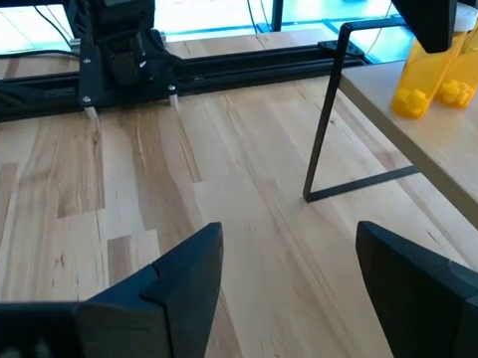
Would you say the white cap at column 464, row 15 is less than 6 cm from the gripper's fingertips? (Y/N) N
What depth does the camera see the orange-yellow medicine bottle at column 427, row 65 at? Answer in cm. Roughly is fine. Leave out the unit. 18
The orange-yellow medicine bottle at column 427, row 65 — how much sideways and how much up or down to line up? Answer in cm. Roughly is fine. right: 8, up: 5
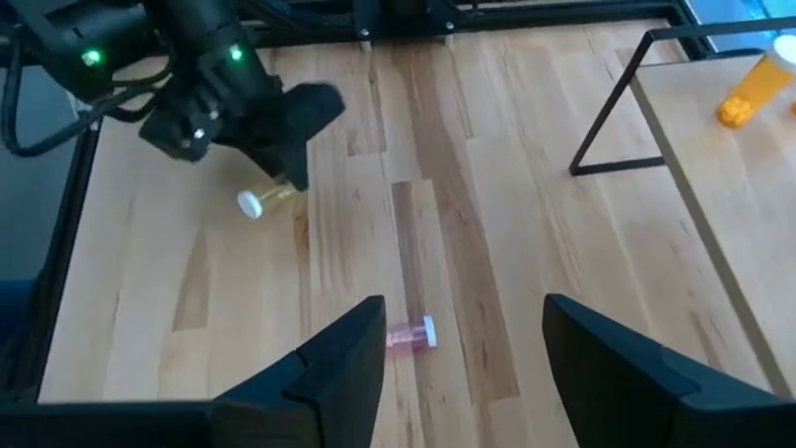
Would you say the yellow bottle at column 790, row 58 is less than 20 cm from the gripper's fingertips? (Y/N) N
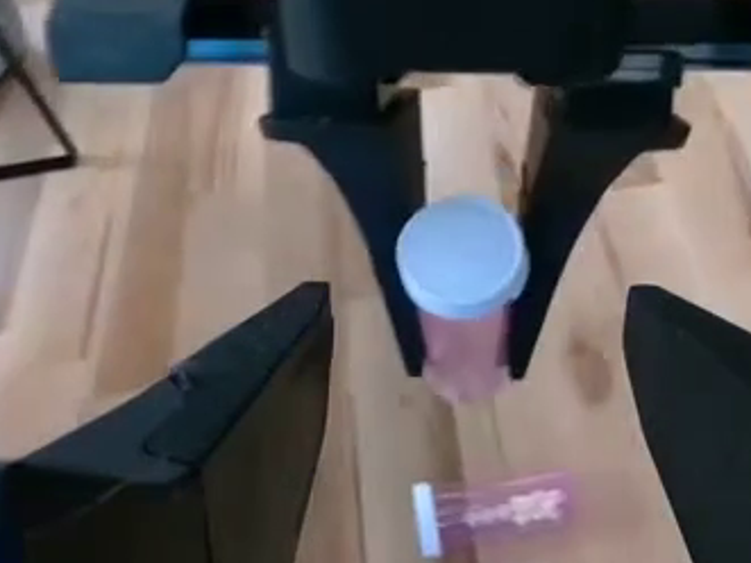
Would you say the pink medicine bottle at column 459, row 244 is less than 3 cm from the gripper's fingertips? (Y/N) N
